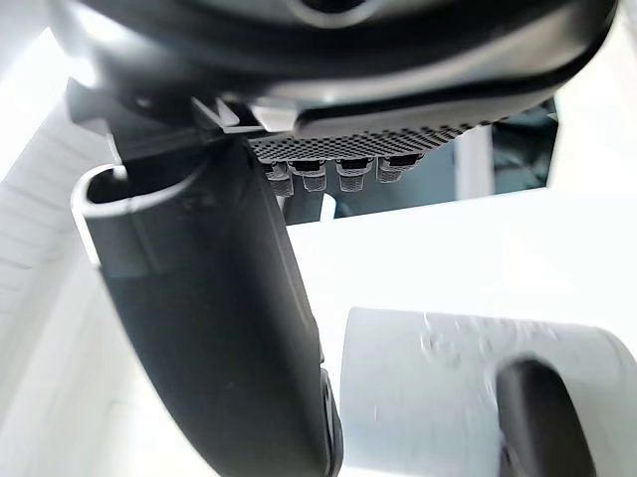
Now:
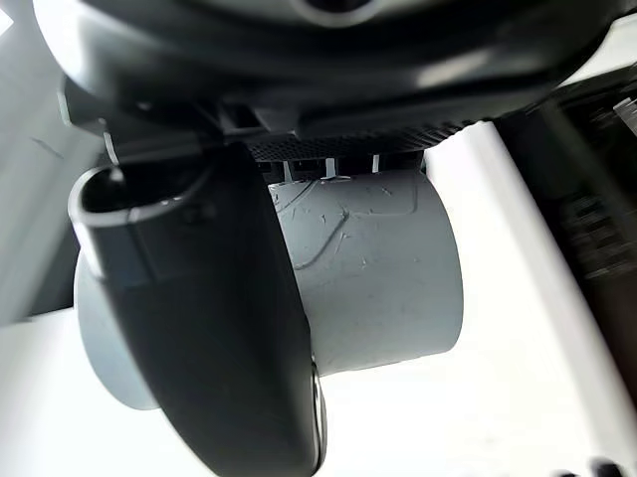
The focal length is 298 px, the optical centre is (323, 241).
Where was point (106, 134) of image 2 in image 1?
on the gripper
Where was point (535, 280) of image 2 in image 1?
out of view
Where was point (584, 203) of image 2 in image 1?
out of view
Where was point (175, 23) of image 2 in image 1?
on the gripper
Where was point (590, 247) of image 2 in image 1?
out of view
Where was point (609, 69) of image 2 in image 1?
out of view
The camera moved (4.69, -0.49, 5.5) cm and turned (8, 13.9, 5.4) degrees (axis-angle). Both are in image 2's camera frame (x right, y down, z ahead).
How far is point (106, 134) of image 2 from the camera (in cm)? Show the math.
In image 1: it moves with the camera, so can't triangulate
Depth by eye ≈ 4.8 cm
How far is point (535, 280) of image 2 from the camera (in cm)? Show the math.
In image 1: out of view, so can't triangulate
Depth by eye ≈ 35.7 cm
